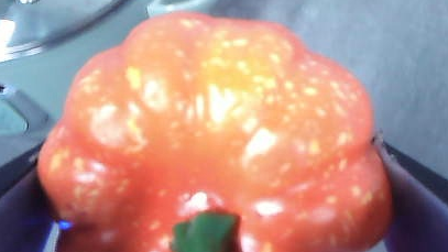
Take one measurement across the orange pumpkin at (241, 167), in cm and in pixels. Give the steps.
Actual size ≈ 6.6 cm
Endpoints: (39, 167), (382, 167)
Size in the image = 382 - 39 = 343 px
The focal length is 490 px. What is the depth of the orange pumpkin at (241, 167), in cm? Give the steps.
Distance = focal length × actual size / size in the image = 490 × 6.6 / 343 = 9.4 cm
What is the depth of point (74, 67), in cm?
30.7
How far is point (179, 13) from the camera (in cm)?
11.1
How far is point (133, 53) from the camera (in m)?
0.10
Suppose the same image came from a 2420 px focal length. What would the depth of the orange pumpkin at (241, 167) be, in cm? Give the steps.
Distance = focal length × actual size / size in the image = 2420 × 6.6 / 343 = 46.6 cm
